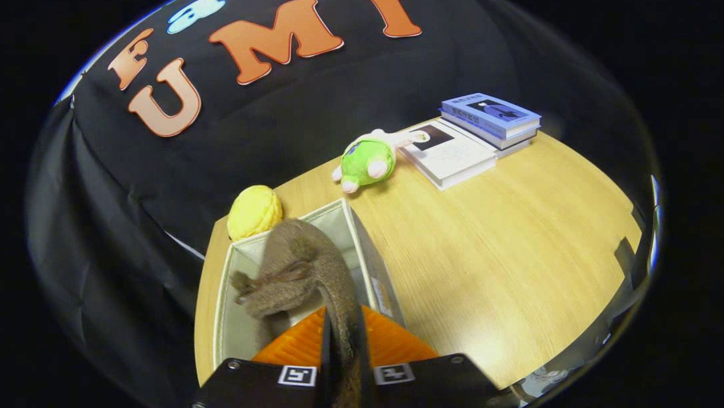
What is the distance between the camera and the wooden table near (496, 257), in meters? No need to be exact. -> 0.30
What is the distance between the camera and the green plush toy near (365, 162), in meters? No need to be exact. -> 0.45
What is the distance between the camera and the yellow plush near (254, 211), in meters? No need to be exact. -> 0.48
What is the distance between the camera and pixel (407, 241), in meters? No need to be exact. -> 0.38
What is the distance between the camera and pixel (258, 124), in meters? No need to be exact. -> 0.62
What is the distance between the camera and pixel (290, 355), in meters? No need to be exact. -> 0.07
